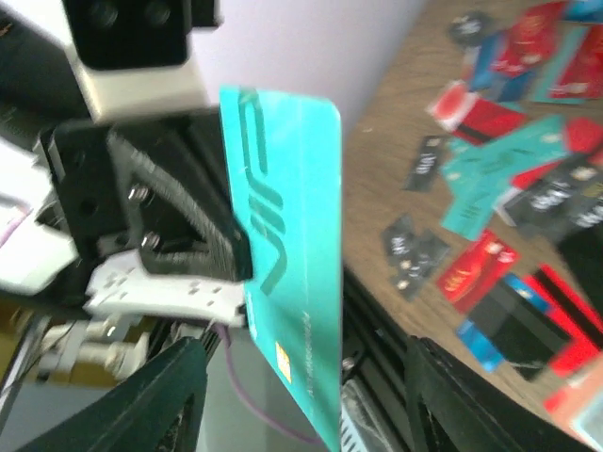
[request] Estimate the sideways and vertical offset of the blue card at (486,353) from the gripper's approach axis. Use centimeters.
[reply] Right 17.6 centimeters; down 18.9 centimeters.
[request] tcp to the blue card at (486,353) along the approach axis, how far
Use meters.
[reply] 0.197 meters.
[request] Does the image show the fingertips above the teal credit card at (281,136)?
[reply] No.
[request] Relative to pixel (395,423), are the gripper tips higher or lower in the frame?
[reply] Higher.
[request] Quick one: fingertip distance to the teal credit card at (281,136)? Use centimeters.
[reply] 5.7 centimeters.
